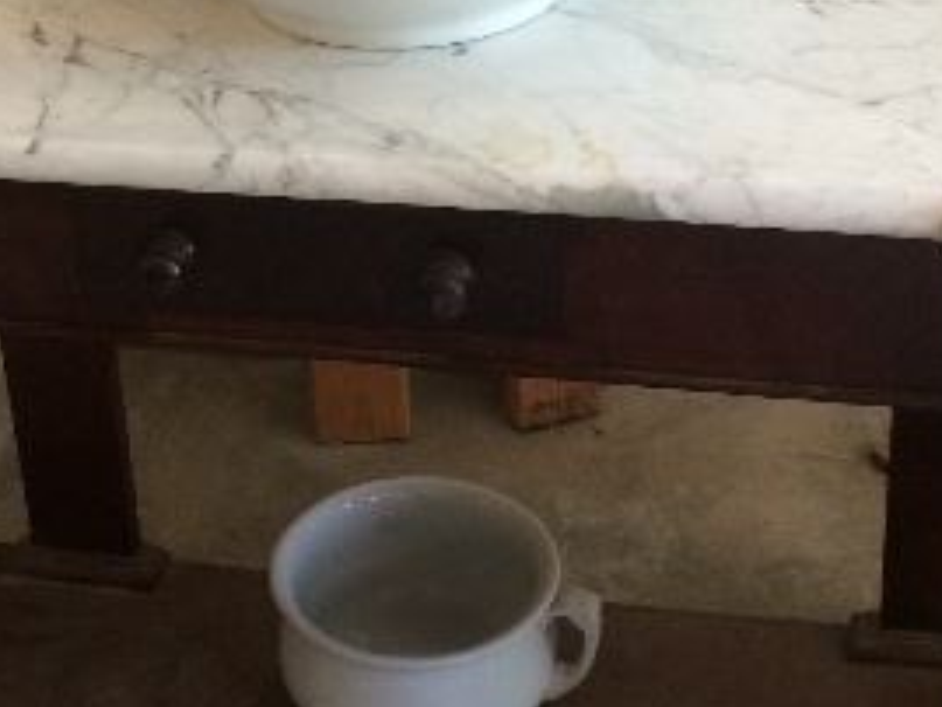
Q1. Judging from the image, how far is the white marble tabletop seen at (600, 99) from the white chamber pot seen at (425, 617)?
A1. 0.71 m

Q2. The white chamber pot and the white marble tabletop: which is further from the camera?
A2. The white chamber pot

